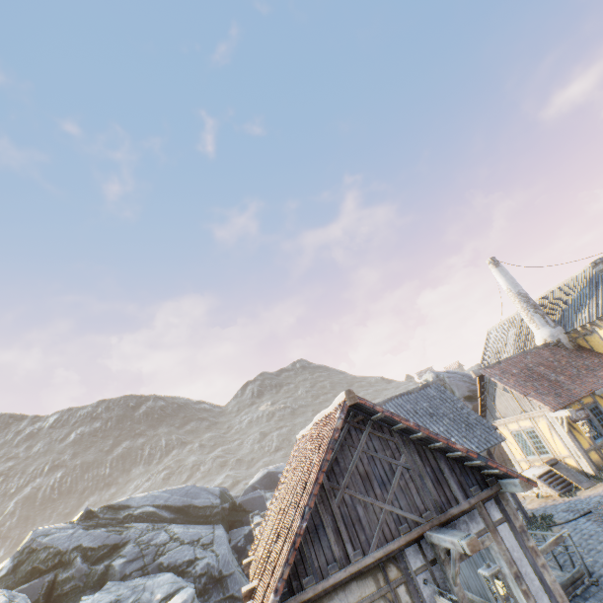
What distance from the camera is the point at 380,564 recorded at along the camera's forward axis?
6398 millimetres

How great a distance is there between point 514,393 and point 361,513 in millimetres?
13702

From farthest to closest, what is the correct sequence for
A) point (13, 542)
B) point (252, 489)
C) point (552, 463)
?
1. point (13, 542)
2. point (252, 489)
3. point (552, 463)

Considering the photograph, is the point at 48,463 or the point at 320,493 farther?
the point at 48,463

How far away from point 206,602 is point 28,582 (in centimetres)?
991

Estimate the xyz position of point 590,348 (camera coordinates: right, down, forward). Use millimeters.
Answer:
(16629, 2734, 18349)

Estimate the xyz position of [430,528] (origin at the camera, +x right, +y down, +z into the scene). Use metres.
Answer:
(2.66, 4.68, 6.59)

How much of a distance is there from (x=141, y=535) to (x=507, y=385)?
2248cm

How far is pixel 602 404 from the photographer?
1543 centimetres

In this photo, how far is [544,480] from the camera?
46.9ft

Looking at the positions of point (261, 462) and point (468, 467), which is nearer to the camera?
point (468, 467)

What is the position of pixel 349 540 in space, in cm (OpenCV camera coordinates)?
(95, 473, 632)

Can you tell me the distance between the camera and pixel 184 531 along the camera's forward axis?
1956cm

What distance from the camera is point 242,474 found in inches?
2280

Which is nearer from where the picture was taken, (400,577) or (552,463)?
(400,577)

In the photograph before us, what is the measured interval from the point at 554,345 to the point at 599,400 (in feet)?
13.4

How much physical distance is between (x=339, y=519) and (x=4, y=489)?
98390 mm

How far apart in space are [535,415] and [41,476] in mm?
98016

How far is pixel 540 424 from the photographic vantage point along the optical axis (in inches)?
606

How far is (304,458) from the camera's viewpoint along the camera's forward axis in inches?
349

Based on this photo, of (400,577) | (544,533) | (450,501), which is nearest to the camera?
(400,577)

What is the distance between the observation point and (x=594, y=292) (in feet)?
59.8

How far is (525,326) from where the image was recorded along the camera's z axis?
23068 millimetres
